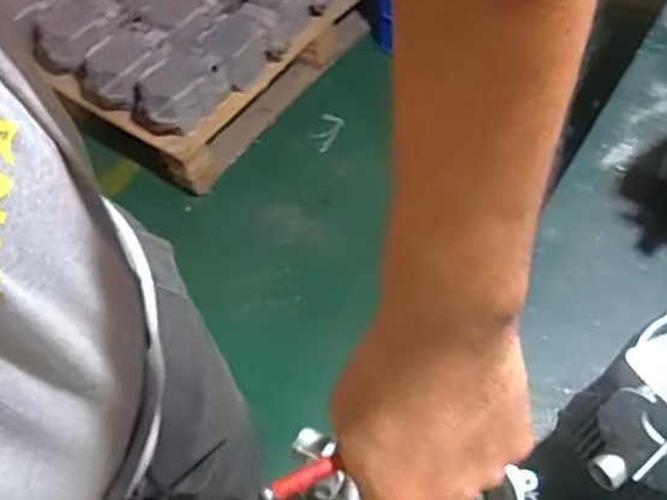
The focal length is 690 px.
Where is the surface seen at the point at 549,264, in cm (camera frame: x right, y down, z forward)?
(24.7, 1.7, 77.5)

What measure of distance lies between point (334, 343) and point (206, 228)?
17.27 inches

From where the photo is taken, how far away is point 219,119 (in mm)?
1715

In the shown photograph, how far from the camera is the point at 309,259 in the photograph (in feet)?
5.303

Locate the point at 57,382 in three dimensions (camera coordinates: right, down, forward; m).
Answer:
(-0.104, 0.051, 0.267)

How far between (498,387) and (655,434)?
0.202 metres

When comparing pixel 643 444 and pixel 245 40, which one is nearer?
pixel 643 444

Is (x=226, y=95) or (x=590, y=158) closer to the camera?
(x=590, y=158)

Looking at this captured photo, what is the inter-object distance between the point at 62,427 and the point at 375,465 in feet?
0.430

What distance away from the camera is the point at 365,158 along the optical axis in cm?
180.3

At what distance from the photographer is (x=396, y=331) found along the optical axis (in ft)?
0.946

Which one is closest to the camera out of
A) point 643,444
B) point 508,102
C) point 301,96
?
point 508,102

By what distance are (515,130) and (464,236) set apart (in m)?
0.044

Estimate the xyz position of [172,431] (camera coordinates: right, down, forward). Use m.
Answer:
(-0.153, 0.173, 0.660)

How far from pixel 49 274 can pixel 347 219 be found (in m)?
1.429

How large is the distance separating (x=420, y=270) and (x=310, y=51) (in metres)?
1.726

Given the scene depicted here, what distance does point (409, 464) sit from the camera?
0.293 metres

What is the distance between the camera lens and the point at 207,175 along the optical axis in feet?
5.701

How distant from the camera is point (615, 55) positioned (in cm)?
190.1

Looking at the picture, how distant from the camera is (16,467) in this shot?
0.870 feet

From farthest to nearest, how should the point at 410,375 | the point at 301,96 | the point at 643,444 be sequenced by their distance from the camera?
the point at 301,96
the point at 643,444
the point at 410,375

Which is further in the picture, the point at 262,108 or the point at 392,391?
the point at 262,108

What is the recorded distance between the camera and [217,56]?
1703 mm
